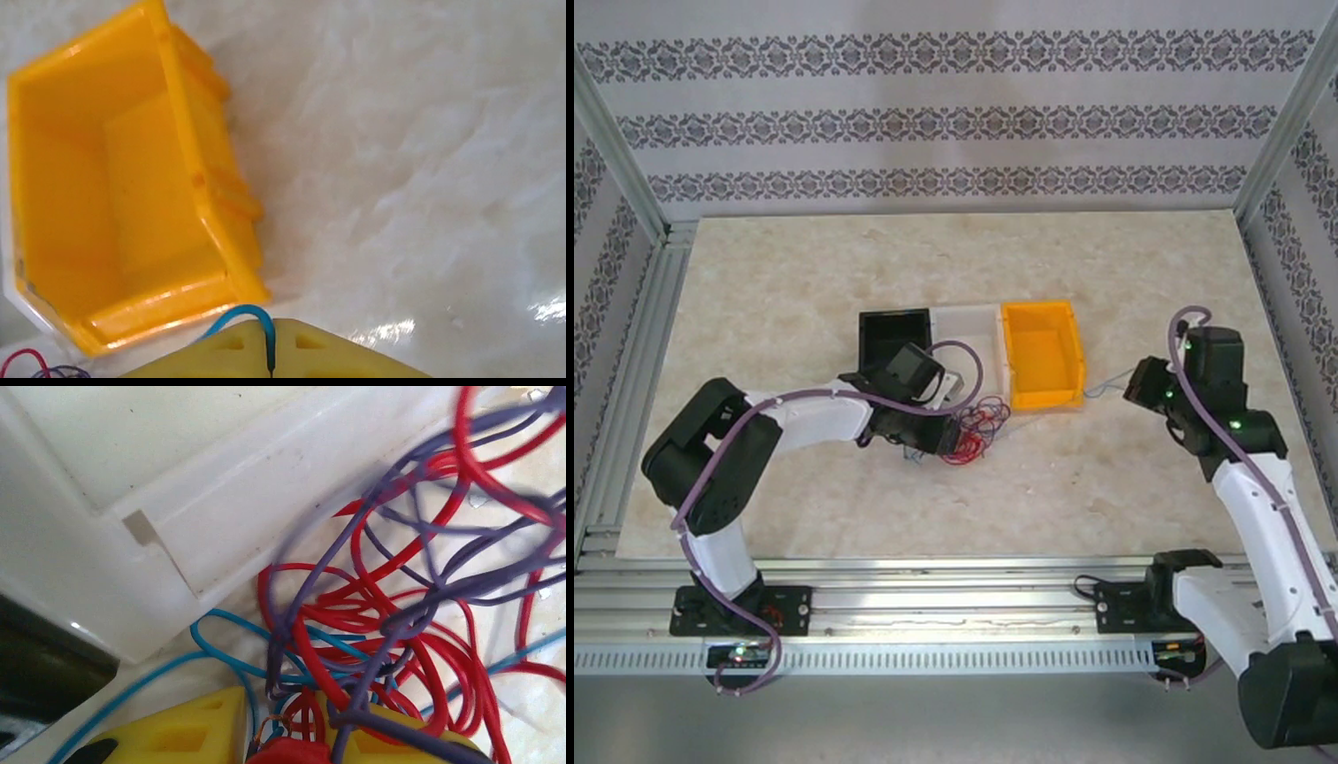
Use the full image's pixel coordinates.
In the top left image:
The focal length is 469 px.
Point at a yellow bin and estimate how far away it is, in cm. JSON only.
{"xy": [121, 186], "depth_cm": 33.3}
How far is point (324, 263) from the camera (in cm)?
26.5
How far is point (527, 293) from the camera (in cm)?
22.1
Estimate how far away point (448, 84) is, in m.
0.264
